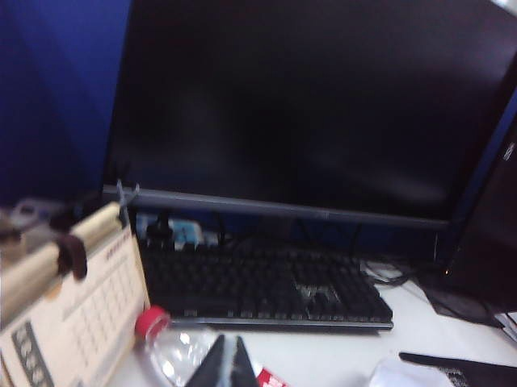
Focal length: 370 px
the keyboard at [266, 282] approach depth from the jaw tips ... 33 centimeters
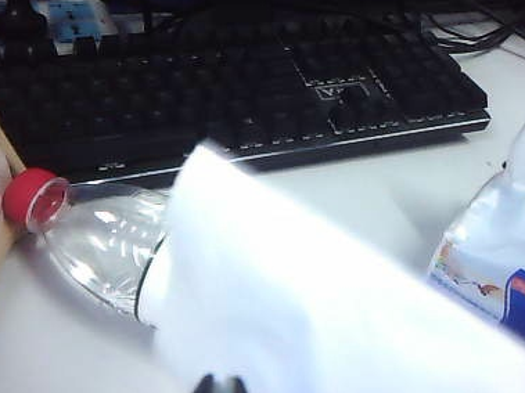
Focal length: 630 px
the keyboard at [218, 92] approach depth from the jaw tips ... 35 centimeters
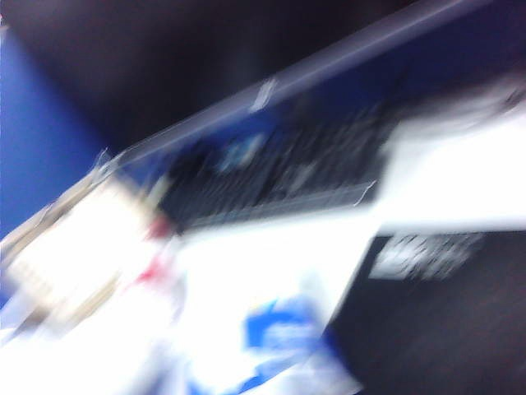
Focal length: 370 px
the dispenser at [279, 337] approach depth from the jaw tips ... 10 centimeters
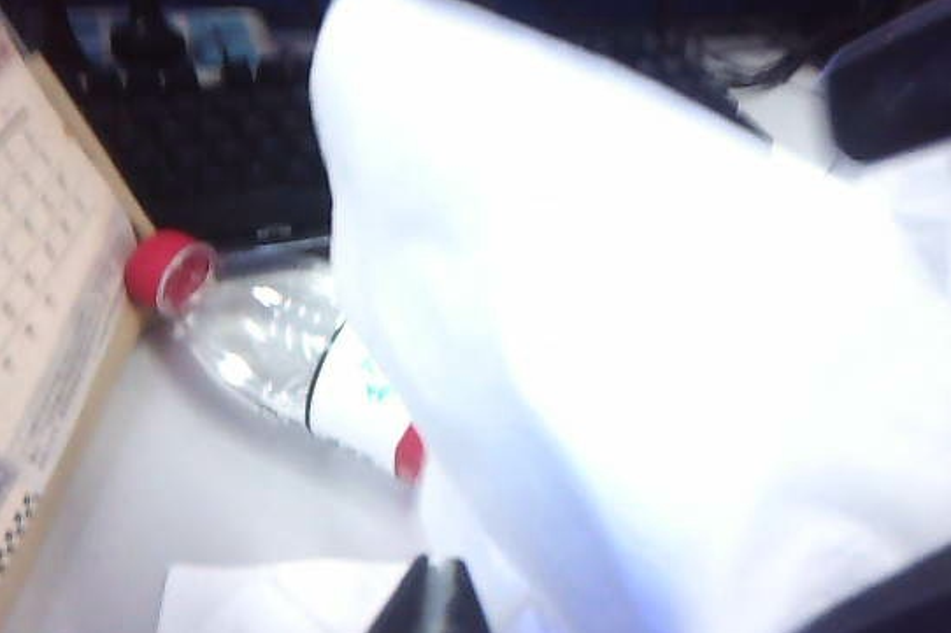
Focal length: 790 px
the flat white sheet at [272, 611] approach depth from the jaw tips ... 11 centimeters
